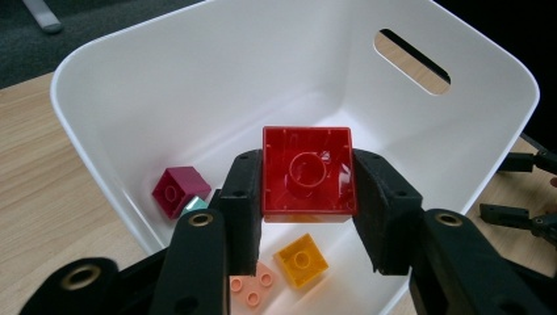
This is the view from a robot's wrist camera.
Can you tell how far pixel (330, 45) is from the camera?
Approximately 29.0 cm.
Depth estimate for pixel (277, 154), please.
Approximately 10.6 cm.
Pixel (385, 259) closer than pixel (298, 78)? (yes/no)
Yes.
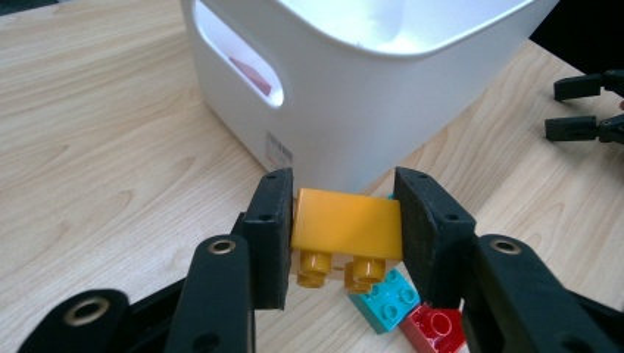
Can you tell how far pixel (0, 91) is from the camera?
Approximately 25.3 cm.
Depth estimate for pixel (511, 177), please.
Approximately 29.4 cm.
Pixel (169, 255) closer than pixel (311, 137)? (yes/no)
No.
